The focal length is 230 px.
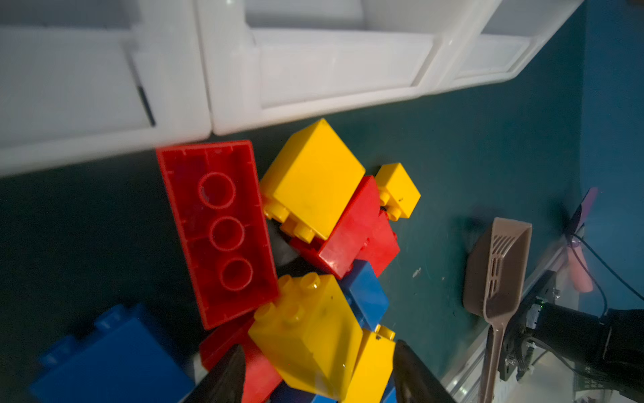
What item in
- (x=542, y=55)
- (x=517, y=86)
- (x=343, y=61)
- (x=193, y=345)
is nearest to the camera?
(x=343, y=61)

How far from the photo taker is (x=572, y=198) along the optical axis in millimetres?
409

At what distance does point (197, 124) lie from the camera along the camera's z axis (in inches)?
2.67

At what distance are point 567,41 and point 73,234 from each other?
55.3 cm

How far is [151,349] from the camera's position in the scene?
0.087 meters

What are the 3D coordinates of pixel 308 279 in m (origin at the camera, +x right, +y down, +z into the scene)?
(-0.005, 0.026, 0.099)

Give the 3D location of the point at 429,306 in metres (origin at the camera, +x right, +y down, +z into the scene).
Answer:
(0.102, 0.077, 0.206)

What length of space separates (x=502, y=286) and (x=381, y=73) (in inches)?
11.44

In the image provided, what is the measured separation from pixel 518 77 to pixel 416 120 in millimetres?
188

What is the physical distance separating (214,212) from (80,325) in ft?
0.214

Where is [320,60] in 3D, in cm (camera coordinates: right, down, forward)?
(0.0, -5.1, 7.9)

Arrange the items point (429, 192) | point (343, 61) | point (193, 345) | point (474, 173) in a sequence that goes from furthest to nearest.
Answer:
point (474, 173), point (429, 192), point (193, 345), point (343, 61)

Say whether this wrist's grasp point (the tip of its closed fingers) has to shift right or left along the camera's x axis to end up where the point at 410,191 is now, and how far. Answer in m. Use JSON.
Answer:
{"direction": "right", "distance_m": 0.062}

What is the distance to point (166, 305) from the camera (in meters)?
0.100

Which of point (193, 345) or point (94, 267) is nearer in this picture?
point (94, 267)

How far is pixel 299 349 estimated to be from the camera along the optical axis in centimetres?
8.8

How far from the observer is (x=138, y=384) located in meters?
0.087

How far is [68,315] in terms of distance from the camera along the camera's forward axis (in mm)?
84

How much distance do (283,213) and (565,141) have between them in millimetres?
498

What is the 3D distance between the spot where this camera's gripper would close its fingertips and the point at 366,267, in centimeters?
4.5

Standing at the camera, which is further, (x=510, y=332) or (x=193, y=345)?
(x=510, y=332)

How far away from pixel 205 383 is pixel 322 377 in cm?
4.4

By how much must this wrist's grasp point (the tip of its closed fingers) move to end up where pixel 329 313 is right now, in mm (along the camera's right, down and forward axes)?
(5, -12, 2)

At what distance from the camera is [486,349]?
24.7cm

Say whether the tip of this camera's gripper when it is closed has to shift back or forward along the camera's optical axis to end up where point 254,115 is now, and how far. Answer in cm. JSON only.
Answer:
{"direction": "back", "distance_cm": 1.9}

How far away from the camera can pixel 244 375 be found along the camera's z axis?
90mm

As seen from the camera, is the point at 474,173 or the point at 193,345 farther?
the point at 474,173
